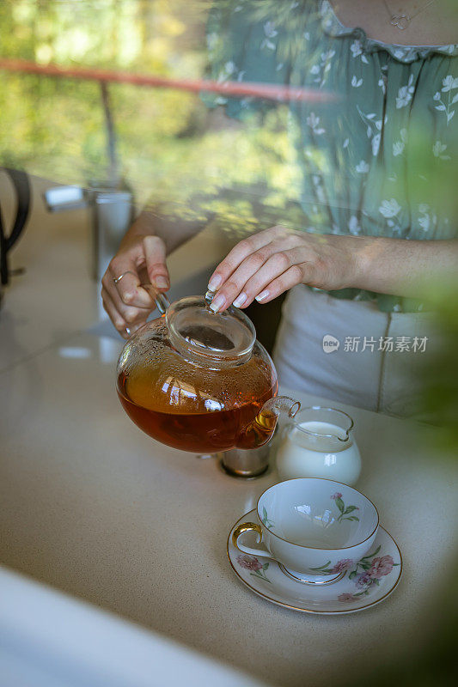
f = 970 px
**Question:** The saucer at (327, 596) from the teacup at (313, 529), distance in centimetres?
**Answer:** About 7.1 centimetres.

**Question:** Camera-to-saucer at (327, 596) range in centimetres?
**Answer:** About 80.4 centimetres.

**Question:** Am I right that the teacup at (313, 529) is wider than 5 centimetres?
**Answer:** Yes.

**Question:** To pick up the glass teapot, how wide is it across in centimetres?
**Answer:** About 14.7 centimetres.

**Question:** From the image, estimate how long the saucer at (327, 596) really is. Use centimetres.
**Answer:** About 13.7 centimetres.

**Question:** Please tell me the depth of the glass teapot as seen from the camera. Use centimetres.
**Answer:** About 82.6 centimetres.

